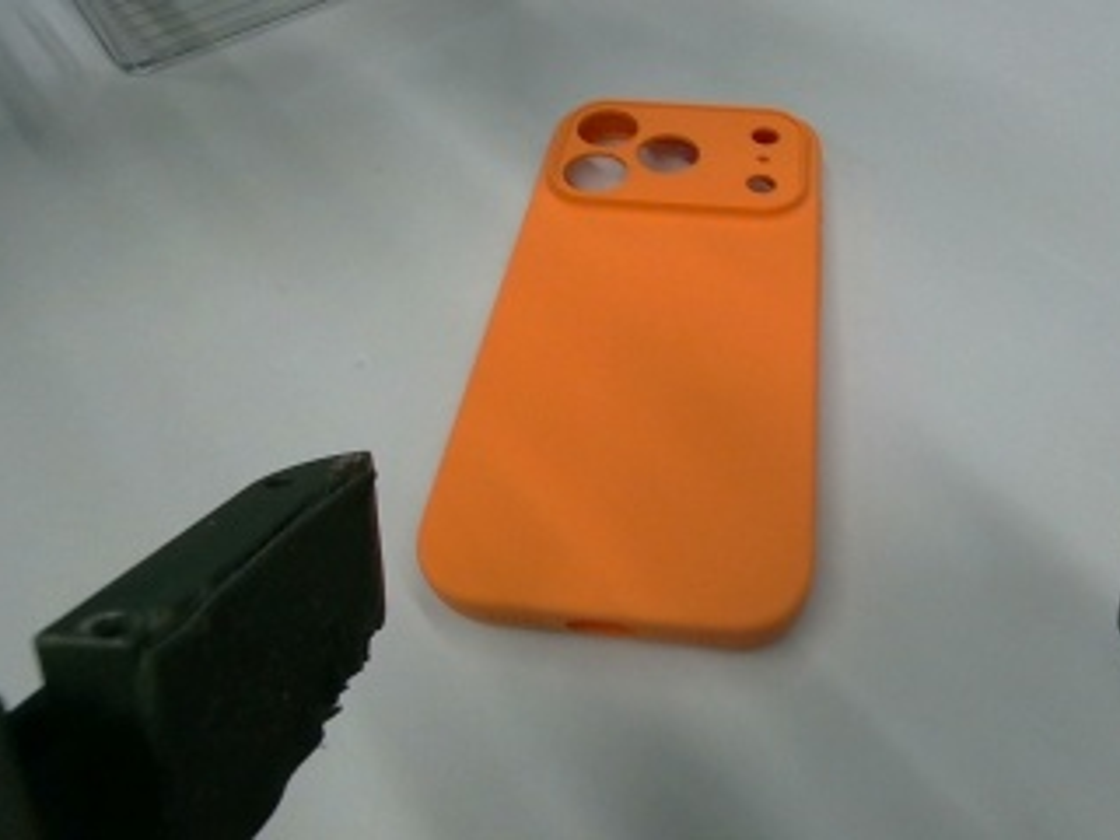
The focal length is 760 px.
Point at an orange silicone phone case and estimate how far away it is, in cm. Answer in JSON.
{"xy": [621, 512], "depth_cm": 14.4}
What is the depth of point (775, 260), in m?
0.181
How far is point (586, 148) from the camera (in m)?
0.204
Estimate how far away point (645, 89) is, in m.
0.243
